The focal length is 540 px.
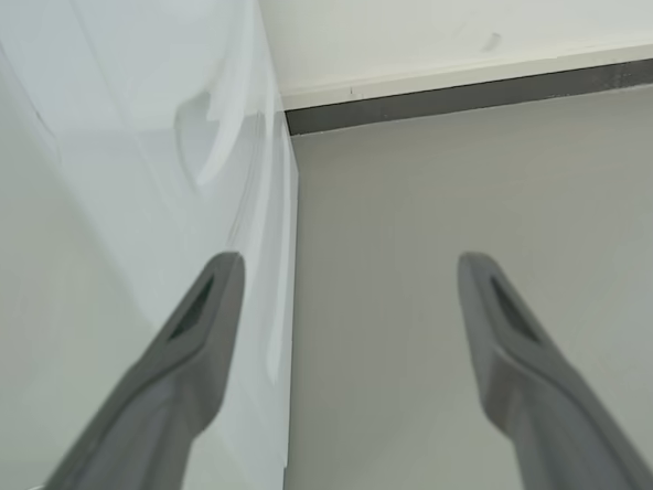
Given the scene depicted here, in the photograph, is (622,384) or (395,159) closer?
(622,384)

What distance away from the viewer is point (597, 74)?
78.6 centimetres

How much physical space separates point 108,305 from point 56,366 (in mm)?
57

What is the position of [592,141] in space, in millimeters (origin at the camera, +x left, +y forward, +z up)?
(-365, 734, 143)

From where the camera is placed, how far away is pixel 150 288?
237 mm

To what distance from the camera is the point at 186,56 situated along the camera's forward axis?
1.100ft

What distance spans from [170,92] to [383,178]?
19.23 inches

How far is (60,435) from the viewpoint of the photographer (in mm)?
308

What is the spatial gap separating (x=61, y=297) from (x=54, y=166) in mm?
68

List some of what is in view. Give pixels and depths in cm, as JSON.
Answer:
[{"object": "dark baseboard", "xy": [511, 83], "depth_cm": 79.7}, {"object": "machine", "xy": [191, 215], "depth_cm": 30.4}]

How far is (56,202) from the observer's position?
19.2 cm

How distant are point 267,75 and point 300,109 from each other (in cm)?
19.6

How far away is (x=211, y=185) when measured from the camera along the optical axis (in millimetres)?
354

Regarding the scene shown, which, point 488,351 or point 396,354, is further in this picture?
point 396,354

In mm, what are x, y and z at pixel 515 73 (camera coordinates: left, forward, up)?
(-273, 776, 249)

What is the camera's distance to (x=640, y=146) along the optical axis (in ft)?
2.330

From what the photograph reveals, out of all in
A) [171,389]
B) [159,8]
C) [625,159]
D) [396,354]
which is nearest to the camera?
[171,389]

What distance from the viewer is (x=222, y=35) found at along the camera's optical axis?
1.431 feet
